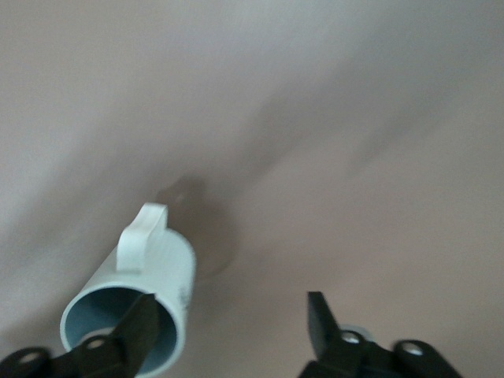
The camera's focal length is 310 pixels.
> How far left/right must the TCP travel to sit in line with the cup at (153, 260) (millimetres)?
Left 56 millimetres.
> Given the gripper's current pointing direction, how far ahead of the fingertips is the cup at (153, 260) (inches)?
1.6 inches.
